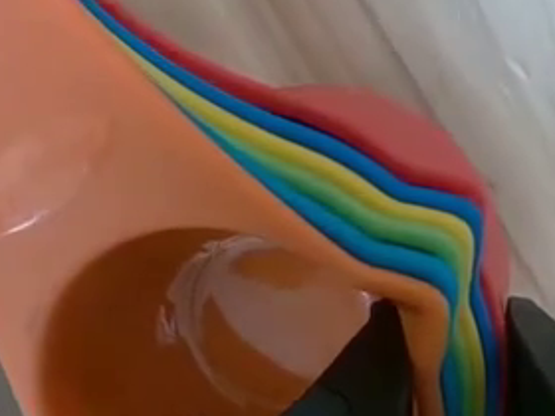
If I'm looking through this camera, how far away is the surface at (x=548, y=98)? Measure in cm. Around 16.1 centimetres.
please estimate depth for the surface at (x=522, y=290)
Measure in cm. That's 17.0 centimetres.
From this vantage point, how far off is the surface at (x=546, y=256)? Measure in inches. Somewhere near 6.6 inches.
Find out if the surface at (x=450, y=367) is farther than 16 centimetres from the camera No
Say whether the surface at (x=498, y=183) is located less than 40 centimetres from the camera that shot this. Yes
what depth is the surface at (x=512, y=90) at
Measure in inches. Depth: 6.4 inches.
